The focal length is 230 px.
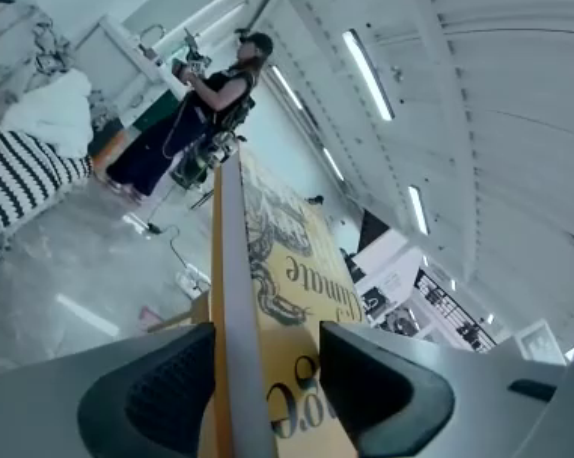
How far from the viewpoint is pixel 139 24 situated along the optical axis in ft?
3.577

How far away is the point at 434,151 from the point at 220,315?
10.852ft

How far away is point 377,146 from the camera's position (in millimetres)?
3735

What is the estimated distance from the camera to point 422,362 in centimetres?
5.9

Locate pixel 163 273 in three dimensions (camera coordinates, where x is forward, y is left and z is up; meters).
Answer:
(1.290, 0.761, -0.288)

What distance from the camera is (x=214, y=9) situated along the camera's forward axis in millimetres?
2014

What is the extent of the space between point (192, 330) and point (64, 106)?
975 mm

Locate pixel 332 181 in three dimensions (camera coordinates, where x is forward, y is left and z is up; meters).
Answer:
(5.166, -1.052, 1.086)

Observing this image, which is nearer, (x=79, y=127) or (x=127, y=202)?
(x=79, y=127)

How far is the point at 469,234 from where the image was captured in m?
2.819

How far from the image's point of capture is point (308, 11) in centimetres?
229.0

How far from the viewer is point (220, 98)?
1.132 meters

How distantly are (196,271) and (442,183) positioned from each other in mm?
3269

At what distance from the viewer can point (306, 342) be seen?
0.105 m

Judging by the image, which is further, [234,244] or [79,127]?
[79,127]

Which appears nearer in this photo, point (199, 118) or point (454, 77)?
point (199, 118)

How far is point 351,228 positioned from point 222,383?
5.700 metres

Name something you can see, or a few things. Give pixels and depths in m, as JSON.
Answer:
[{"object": "book", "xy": [237, 274], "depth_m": 0.101}]
